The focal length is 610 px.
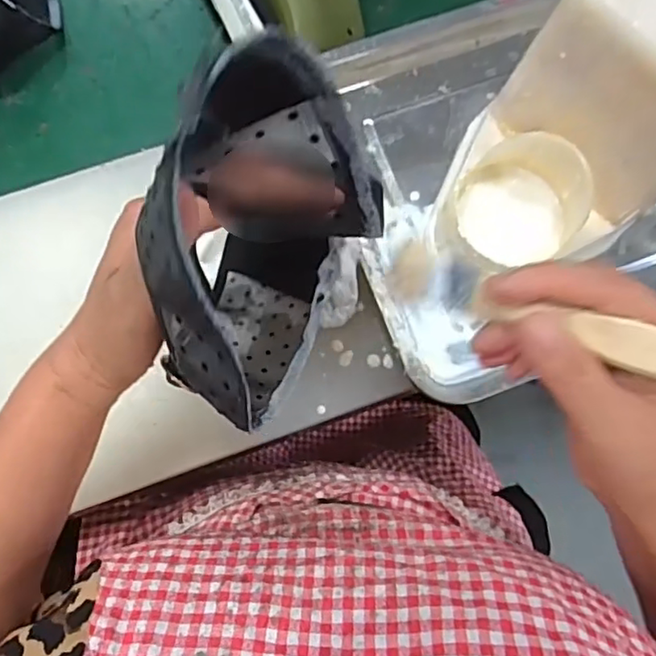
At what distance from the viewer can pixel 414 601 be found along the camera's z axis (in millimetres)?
260

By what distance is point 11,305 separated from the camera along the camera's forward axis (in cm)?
45.8

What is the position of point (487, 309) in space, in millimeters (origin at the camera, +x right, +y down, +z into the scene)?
(70, -5, 287)

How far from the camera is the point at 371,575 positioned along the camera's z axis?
0.899 ft

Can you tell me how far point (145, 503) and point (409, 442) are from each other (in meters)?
0.349

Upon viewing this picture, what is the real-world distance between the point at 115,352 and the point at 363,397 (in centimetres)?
23.2

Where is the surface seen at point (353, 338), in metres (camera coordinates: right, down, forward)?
(0.016, 0.013, 0.477)

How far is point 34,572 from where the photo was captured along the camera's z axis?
0.298 m

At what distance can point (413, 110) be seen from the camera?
537mm

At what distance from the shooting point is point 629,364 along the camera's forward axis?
0.830ft

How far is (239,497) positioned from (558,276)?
0.272 m

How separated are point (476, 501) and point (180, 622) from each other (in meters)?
0.422

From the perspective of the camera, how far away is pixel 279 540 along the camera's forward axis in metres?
0.295

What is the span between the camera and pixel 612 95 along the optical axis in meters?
0.406

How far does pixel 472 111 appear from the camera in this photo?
0.537 m

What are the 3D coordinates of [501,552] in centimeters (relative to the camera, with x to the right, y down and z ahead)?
(8.8, 11.9, 30.8)
